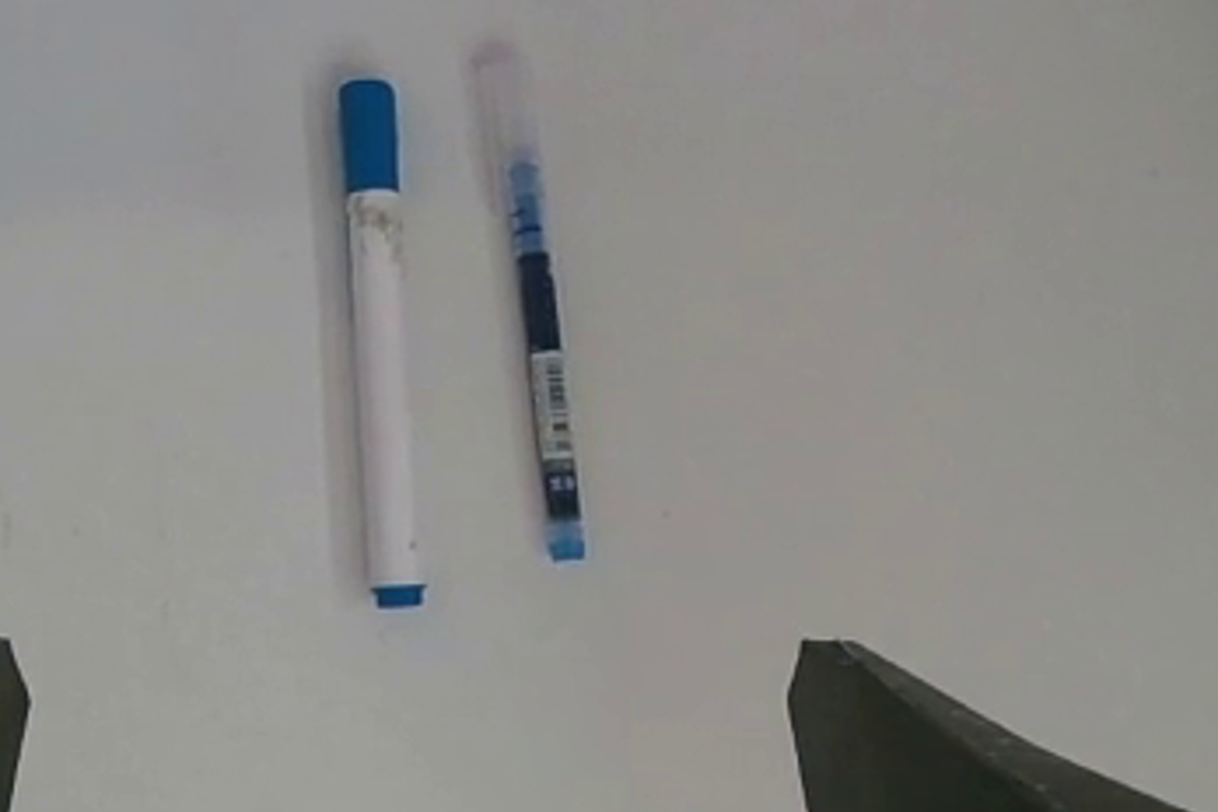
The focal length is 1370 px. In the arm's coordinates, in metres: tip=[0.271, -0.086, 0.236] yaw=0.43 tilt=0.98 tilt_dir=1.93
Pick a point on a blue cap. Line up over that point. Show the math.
Blue cap: at (369, 138)
Going straight down, the gripper lands at: (324, 658)
Offset right in the image ≈ 0.012 m
Offset up in the image ≈ 0.141 m
Image right, in the arm's axes = (cos(yaw), sin(yaw)) = (cos(0.43), sin(0.43)) = (0.909, 0.417)
Image up, in the arm's axes = (-sin(yaw), cos(yaw)) = (-0.417, 0.909)
Move = offset right × image right + offset up × image up = 0.012 × (0.909, 0.417) + 0.141 × (-0.417, 0.909) = (-0.048, 0.133) m
Goal = tip + move = (0.271, -0.086) + (-0.048, 0.133) = (0.223, 0.047) m
Length of the move = √((-0.048)² + 0.133²) = 0.141 m
Lined up already (within 0.02 m)? 0.141 ≥ 0.02, so no
